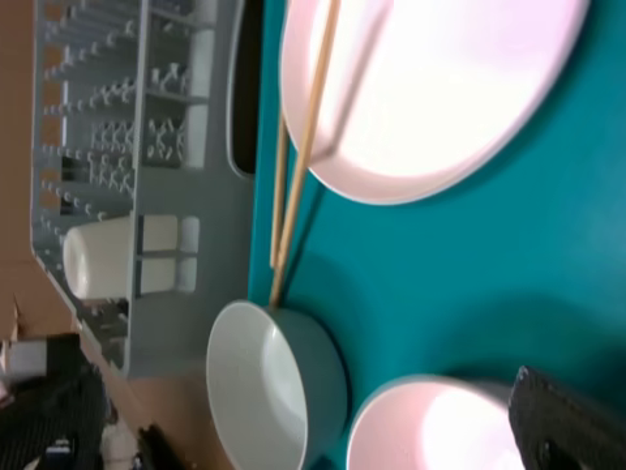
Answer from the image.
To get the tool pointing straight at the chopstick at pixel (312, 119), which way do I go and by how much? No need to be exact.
right by 2 mm / up by 28 mm
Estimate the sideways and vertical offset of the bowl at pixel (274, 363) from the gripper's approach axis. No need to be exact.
left by 27 mm / down by 160 mm
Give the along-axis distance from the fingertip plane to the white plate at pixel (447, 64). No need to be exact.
158 mm
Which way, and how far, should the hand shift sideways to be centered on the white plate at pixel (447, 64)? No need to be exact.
right by 70 mm
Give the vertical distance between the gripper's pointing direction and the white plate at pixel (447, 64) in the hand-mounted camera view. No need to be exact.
up by 60 mm
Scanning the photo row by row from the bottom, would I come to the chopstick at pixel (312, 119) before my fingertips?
no
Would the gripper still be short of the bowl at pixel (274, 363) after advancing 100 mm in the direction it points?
yes
